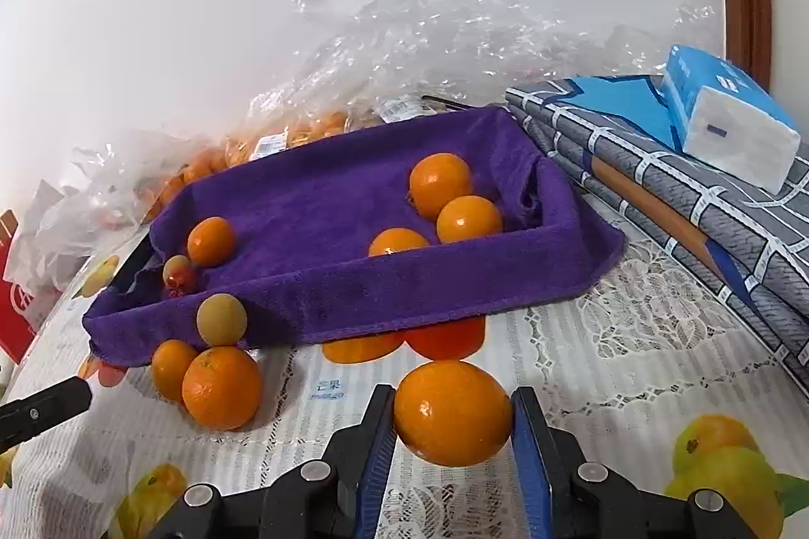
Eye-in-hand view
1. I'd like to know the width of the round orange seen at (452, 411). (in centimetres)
3.4 cm
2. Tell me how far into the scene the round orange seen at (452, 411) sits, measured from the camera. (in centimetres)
10.2 cm
